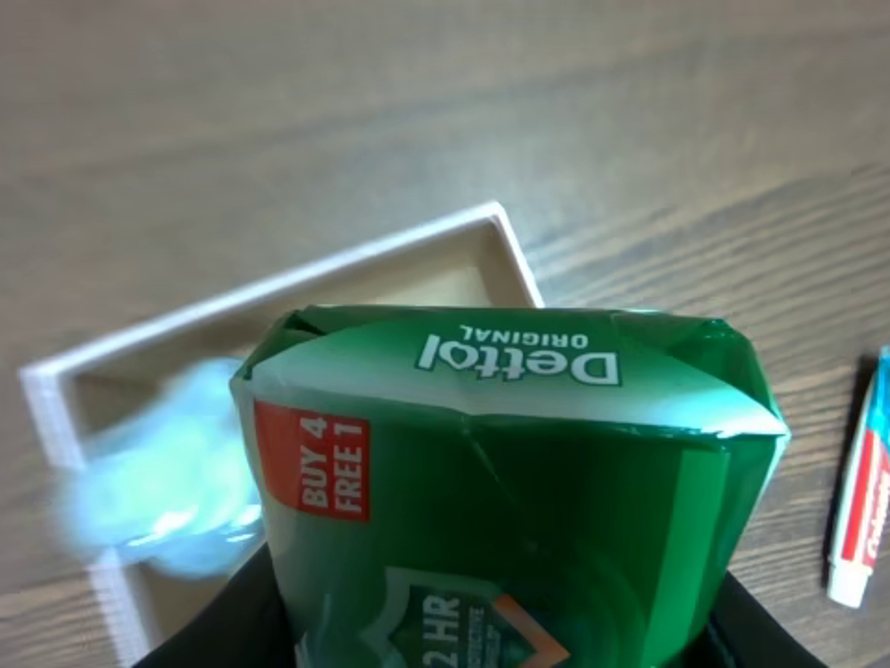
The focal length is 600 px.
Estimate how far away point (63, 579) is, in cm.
30.2
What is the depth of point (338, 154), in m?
0.343
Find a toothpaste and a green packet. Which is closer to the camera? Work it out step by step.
Toothpaste: at (863, 507), depth ≈ 33.6 cm
Green packet: at (514, 457), depth ≈ 5.5 cm
Comparison: 5.5 < 33.6
Answer: green packet
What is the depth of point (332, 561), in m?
0.061
